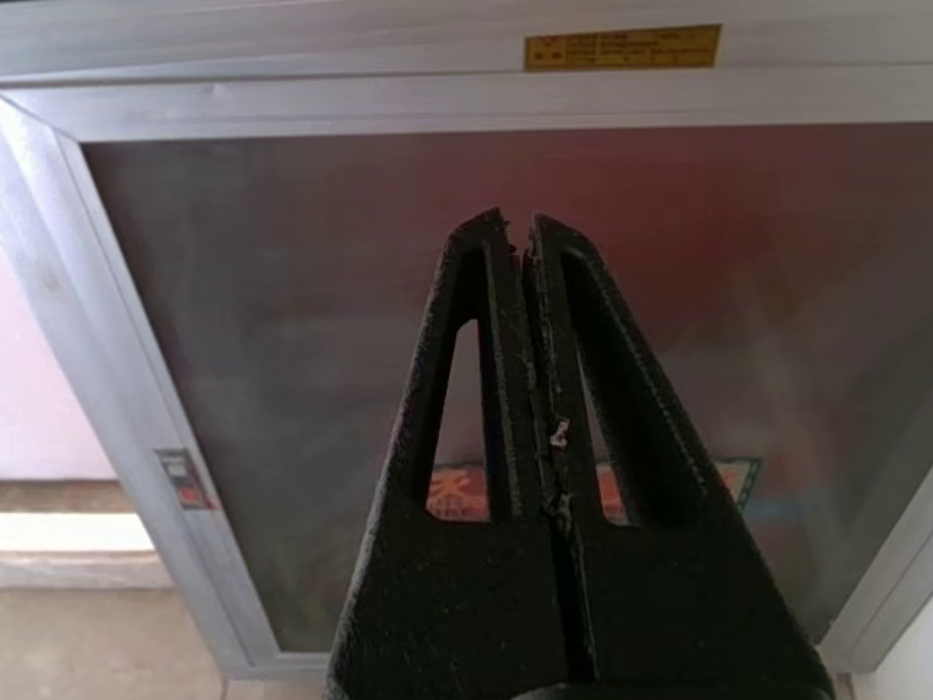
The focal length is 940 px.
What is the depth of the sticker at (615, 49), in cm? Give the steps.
Actual size ≈ 8.9 cm
Edges: (524, 52), (717, 46)
Size in the image = √((717 - 524)² + (52 - 46)²) = 193 px
Distance from the camera = focal length × actual size / size in the image = 940 × 8.9 / 193 = 43.3 cm
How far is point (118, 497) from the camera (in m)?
1.164
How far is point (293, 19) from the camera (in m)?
0.436
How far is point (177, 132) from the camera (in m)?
0.485
